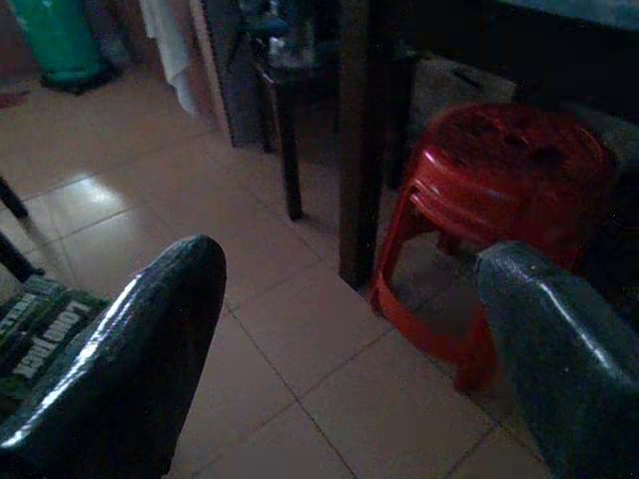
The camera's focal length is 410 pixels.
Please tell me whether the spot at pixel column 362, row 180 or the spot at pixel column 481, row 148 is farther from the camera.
I'd go with the spot at pixel column 362, row 180.
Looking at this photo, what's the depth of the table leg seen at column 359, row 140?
Maybe 70.5 cm.
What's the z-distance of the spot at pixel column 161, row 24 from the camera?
About 124.1 cm from the camera.
